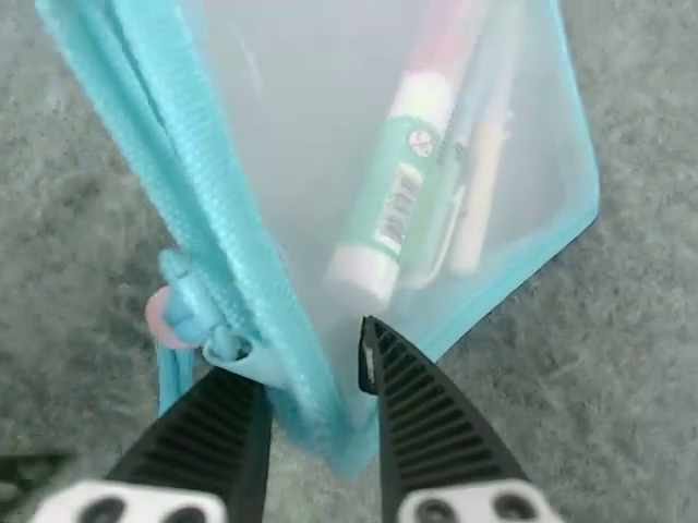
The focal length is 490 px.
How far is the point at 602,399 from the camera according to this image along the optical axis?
227 millimetres

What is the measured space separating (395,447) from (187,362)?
0.129m

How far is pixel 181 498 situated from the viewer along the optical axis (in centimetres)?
7.4

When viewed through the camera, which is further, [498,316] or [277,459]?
[498,316]

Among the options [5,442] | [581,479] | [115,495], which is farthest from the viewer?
[581,479]

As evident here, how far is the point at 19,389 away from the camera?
193mm

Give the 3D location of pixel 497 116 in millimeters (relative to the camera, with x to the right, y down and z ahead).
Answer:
(62, -65, 220)

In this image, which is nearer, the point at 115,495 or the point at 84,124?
the point at 115,495

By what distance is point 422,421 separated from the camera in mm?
97

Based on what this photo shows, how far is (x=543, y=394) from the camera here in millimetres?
224

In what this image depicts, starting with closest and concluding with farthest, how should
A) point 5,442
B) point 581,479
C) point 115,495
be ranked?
point 115,495, point 5,442, point 581,479

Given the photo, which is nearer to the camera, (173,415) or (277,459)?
(173,415)

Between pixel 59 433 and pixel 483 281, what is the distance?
18.2cm

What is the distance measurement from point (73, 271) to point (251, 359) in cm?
13.3

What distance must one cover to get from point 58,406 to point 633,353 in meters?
0.251

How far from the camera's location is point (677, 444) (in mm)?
229

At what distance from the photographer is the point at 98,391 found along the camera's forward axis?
19.7cm

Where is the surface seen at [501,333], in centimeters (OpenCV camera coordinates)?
(6.4, 3.3, 22.4)

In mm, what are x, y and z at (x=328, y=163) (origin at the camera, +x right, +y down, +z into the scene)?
(-11, -34, 172)

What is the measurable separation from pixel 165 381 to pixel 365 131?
0.126 m

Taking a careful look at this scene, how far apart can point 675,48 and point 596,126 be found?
0.070 m

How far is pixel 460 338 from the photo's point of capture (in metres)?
0.221

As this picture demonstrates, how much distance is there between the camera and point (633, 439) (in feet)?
0.744
